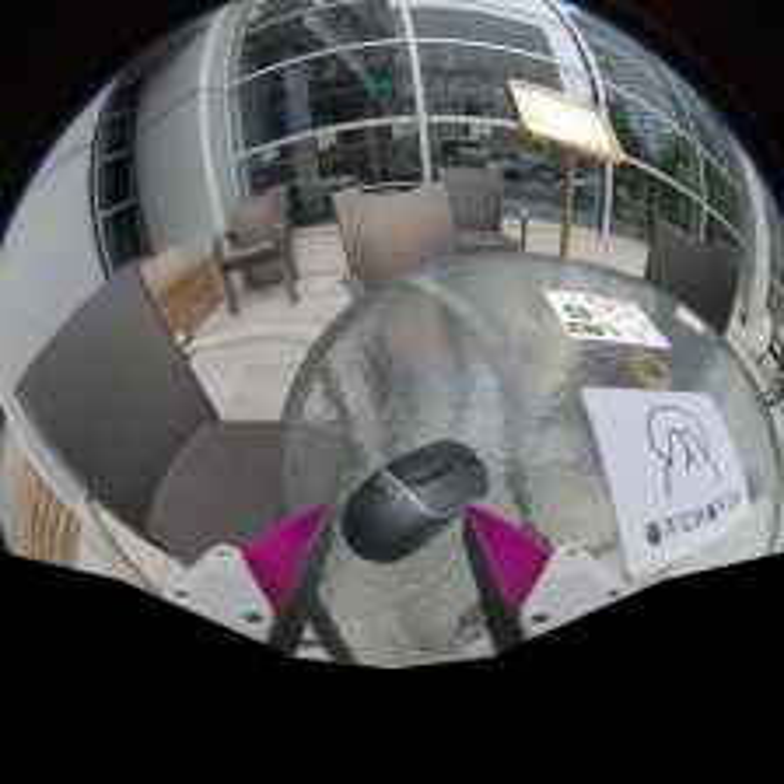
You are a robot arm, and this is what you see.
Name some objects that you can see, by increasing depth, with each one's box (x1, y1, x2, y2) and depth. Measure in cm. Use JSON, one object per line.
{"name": "sticker sheet", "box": [546, 290, 668, 346], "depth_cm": 40.2}
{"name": "brown wicker chair", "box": [332, 182, 458, 298], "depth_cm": 110.1}
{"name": "brown wicker chair", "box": [438, 168, 528, 256], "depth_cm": 193.9}
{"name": "wooden bench", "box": [150, 259, 224, 332], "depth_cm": 215.8}
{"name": "brown wicker chair", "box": [214, 186, 298, 318], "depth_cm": 223.7}

